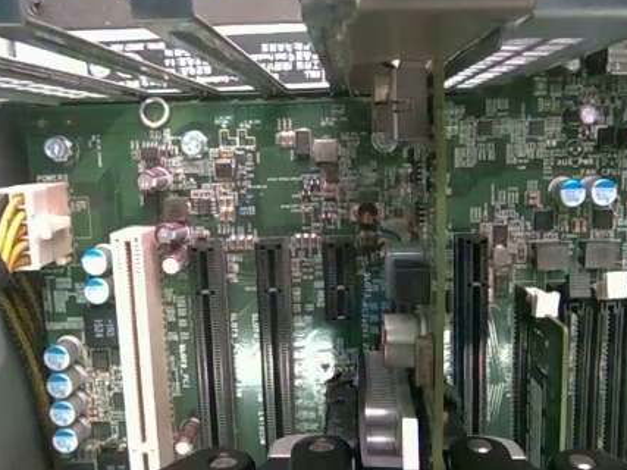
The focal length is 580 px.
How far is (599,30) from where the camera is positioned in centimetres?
7.2

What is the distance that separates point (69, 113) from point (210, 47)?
10.4 cm

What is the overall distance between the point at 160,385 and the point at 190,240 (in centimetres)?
4.6

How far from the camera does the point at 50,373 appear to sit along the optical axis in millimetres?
192

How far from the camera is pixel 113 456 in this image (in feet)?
0.637

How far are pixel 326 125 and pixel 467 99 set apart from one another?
4.4cm

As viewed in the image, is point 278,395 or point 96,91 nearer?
point 96,91

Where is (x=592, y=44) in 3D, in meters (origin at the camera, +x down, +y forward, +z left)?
(-0.029, 0.084, -0.043)

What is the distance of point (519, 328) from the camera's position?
17.9 cm

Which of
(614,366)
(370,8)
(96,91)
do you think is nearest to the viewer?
(370,8)

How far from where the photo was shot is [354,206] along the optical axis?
7.06 inches

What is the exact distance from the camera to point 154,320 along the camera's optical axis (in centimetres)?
18.2

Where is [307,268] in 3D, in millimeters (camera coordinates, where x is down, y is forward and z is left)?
(10, 183, 2)

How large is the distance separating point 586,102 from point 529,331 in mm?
73

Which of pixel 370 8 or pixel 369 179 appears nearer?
pixel 370 8

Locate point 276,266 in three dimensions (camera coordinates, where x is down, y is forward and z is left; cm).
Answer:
(1.0, 17.9, 1.1)

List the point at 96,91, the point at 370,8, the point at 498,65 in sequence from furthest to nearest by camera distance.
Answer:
the point at 96,91
the point at 498,65
the point at 370,8

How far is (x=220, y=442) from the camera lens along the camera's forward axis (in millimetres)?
191

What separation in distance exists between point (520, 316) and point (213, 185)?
10.4 centimetres

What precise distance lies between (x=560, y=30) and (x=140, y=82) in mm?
109

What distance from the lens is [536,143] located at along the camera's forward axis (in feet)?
0.566

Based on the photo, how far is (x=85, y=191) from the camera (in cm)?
18.4
